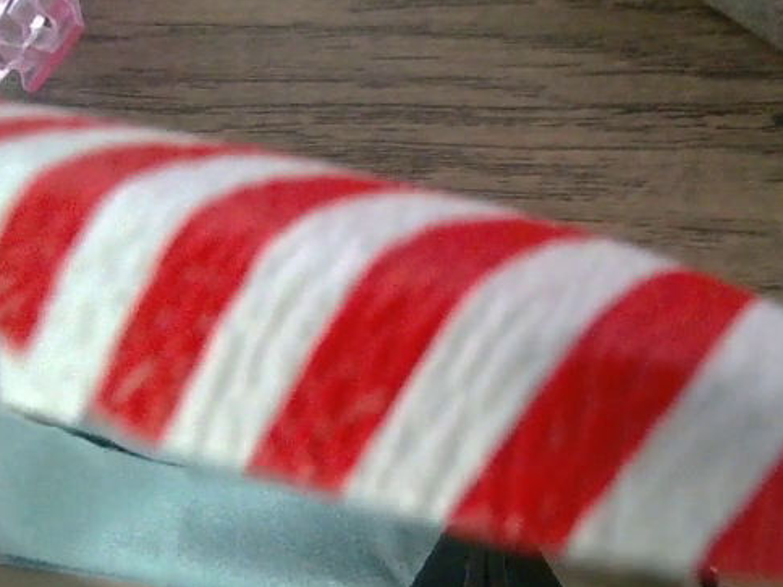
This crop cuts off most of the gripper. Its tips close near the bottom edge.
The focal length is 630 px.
left or right of the jaws: the light blue cloth at (50, 498) Answer: left
Would the hand remain short of the light blue cloth at (50, 498) following a 0.04 m forward move along its axis? (Y/N) Answer: N.
